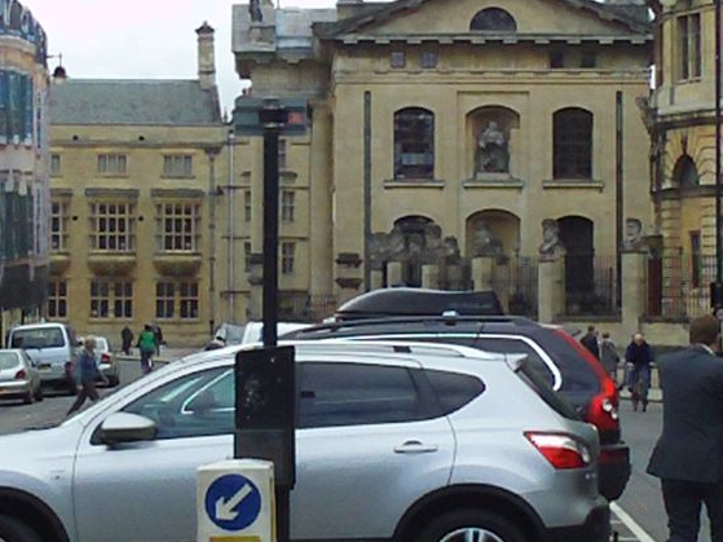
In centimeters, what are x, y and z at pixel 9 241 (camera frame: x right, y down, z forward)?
(-1156, -98, 7191)

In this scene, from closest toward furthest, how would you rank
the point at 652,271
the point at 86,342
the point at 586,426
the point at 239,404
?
the point at 239,404 < the point at 586,426 < the point at 86,342 < the point at 652,271

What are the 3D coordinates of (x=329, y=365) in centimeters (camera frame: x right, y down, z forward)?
(-19, 56, 1294)

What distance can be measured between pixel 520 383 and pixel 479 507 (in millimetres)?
867

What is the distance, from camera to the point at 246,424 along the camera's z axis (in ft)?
37.1

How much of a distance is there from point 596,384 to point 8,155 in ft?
192

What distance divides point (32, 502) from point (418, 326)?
6.85 metres

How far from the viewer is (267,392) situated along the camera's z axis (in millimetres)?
11277

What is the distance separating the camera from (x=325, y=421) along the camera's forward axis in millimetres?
12797

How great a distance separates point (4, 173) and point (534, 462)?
6182 centimetres

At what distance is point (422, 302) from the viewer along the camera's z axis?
26660 mm

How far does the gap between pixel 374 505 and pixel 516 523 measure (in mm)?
830

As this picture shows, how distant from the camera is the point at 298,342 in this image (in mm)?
13656

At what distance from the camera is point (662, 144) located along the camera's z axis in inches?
2884

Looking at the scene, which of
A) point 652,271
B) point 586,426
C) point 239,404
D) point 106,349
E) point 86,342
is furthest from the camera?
point 652,271

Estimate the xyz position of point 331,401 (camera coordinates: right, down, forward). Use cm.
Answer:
(-17, 77, 1286)

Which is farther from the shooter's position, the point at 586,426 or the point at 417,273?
the point at 417,273

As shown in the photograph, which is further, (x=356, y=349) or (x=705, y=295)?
(x=705, y=295)

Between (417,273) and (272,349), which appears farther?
(417,273)

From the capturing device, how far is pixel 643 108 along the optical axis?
7796cm

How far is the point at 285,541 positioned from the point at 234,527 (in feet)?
1.63

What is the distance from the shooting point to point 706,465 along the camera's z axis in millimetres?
12551

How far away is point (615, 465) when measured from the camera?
1699 centimetres
